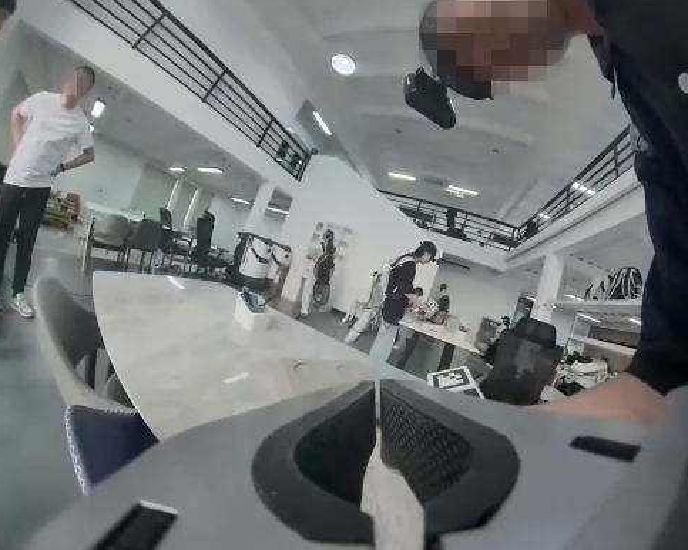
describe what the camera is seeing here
A wide-angle view of a bright open workspace with a pale-topped table, chairs, several people and an upper level with black railings, with dark textured gripper jaws in the foreground.

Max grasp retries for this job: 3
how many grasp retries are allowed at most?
At most 3 grasp retries are allowed.

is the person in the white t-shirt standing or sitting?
They're standing.

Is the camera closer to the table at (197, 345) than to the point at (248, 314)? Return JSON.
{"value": true}

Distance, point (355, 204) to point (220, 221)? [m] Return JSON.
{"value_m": 5.65}

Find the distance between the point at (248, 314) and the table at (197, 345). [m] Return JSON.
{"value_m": 0.20}

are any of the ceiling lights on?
Yes, several of the ceiling lights are on.

